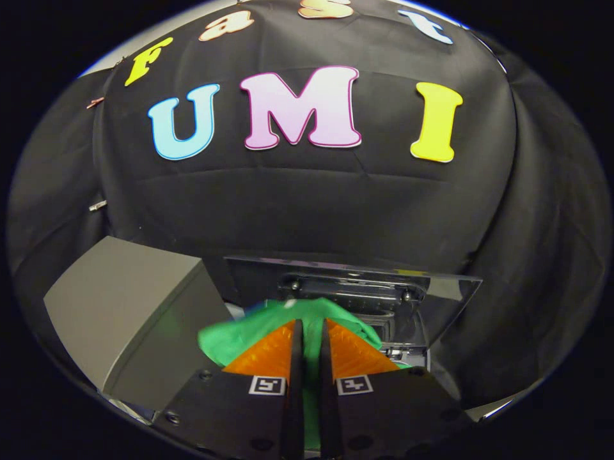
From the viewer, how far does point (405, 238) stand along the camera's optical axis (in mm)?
722

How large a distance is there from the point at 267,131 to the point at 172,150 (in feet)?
1.320

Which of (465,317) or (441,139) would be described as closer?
(441,139)

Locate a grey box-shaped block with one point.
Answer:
[121, 312]

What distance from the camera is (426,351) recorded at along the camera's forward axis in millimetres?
306

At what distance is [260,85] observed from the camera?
1.613 ft

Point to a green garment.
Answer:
(231, 342)

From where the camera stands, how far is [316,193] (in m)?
0.681

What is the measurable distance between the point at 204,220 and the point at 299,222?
403 millimetres

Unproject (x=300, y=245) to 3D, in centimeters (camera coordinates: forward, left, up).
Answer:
(80.9, 2.4, -6.7)

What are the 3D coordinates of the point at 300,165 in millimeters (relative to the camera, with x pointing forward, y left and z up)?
(635, 20, 236)

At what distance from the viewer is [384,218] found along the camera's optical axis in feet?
2.271

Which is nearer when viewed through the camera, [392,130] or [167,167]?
[392,130]

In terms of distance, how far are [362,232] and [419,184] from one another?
0.918 feet

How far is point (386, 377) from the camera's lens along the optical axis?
5.9 centimetres

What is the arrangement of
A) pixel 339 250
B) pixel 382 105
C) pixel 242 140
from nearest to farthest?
pixel 382 105, pixel 242 140, pixel 339 250

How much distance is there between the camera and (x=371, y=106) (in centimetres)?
48.9

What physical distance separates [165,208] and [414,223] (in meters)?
1.040

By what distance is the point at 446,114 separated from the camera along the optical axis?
441mm
